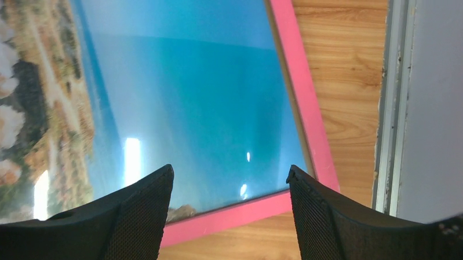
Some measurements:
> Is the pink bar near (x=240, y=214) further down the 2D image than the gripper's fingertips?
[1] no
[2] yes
2
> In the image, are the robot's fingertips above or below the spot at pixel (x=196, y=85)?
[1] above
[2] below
2
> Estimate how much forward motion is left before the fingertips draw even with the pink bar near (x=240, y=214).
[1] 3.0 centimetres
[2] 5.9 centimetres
1
